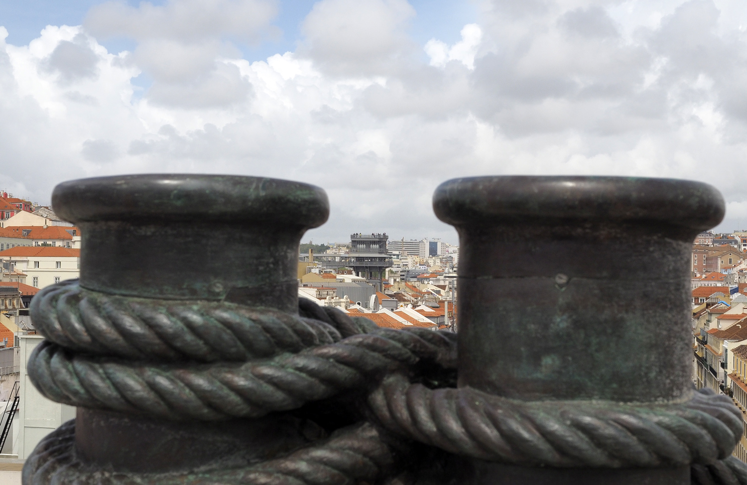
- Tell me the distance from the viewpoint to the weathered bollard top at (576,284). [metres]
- 1.50 metres
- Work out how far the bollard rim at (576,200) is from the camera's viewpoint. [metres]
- 1.49 metres
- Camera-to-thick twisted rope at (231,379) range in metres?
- 1.52 metres
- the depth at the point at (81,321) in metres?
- 1.54 metres
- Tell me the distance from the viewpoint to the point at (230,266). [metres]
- 1.55 metres
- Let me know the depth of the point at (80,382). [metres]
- 1.54 metres
